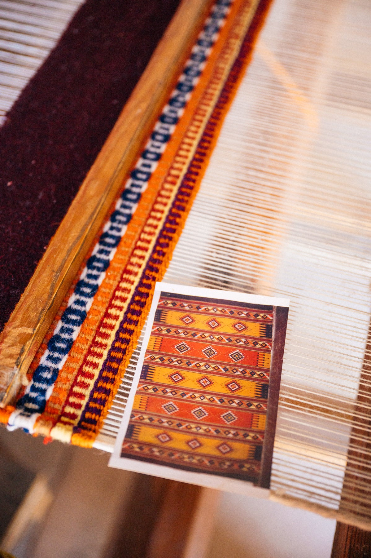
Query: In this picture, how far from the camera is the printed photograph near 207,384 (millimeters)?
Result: The depth is 339 millimeters.
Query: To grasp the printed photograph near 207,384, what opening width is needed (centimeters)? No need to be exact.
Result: Around 11 centimeters, I'd say.
